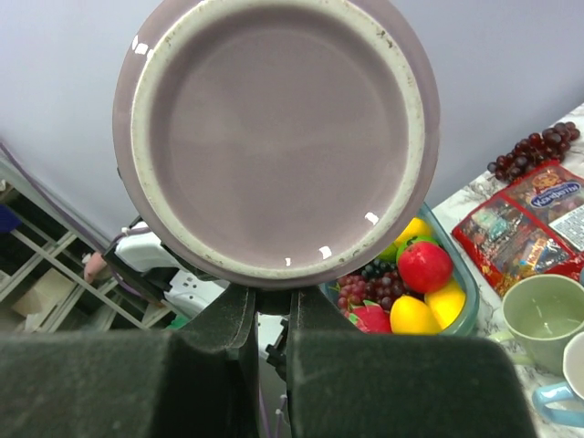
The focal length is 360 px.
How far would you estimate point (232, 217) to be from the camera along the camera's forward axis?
9.1 centimetres

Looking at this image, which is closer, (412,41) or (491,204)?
(412,41)

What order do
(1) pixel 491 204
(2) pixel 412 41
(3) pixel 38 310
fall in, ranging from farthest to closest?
(3) pixel 38 310 → (1) pixel 491 204 → (2) pixel 412 41

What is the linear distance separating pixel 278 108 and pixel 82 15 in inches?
27.42

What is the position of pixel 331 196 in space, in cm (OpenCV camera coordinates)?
(0.9, -0.6, 8.8)

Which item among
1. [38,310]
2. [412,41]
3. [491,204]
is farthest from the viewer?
[38,310]

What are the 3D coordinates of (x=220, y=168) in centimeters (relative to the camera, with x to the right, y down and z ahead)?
(-1.8, -1.3, 8.8)

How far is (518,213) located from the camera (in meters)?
0.562

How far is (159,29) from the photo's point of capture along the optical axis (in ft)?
0.256

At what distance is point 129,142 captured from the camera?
8.3 centimetres

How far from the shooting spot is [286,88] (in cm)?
8.2

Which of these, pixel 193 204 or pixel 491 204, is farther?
pixel 491 204

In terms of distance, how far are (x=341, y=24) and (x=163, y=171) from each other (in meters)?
0.052

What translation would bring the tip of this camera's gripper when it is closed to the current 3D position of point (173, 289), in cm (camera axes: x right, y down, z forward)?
(-18.4, 8.9, 41.6)

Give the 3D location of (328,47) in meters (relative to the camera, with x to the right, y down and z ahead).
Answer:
(0.008, -0.038, 0.078)

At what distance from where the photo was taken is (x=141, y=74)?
7.8 centimetres

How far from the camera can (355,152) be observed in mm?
85

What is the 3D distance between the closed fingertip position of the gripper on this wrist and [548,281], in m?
0.412

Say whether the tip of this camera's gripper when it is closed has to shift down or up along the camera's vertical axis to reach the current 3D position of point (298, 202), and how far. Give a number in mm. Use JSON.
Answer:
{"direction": "up", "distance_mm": 24}

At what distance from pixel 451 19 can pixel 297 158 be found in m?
0.730

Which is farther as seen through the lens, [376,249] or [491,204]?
[491,204]

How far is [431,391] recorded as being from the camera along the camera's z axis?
31mm

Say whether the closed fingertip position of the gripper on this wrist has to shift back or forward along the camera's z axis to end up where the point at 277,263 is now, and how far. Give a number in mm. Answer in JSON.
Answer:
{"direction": "back", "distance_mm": 55}

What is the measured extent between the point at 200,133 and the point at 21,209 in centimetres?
267.5

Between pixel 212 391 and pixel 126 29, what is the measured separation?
713 mm

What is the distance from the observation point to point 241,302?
9.7 centimetres

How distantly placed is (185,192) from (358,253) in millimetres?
46
